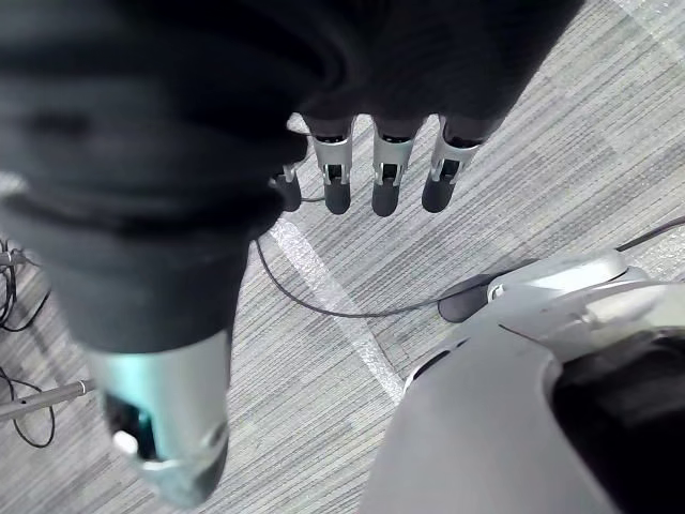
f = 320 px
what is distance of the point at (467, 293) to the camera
Maybe 561 millimeters.
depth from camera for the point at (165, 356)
The depth is 62 millimeters.
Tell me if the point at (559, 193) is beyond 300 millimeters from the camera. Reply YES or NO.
YES
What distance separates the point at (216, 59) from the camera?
Looks like 43 millimeters.
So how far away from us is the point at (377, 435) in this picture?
Maybe 631 millimeters.
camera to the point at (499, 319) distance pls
187 millimeters, roughly.
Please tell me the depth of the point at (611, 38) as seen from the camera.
Somewhere near 490 millimeters.
